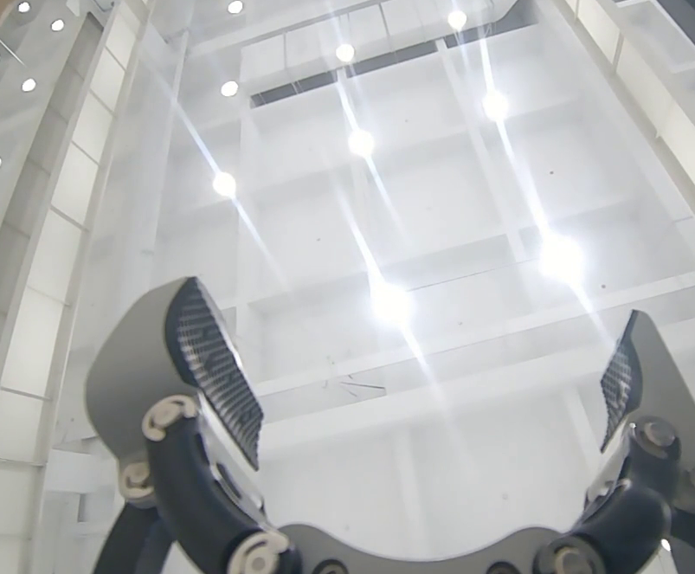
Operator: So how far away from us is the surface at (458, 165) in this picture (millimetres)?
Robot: Roughly 6994 millimetres from the viewpoint.
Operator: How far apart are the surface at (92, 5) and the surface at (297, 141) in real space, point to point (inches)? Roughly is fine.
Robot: About 228 inches.
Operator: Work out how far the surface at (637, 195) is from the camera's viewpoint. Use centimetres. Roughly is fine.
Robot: It's roughly 584 centimetres from the lens.
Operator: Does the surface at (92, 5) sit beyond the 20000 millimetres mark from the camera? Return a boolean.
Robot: False
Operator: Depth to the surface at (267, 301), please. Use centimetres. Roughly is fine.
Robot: The depth is 728 centimetres.
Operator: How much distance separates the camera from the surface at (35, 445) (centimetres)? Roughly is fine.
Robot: That's 694 centimetres.
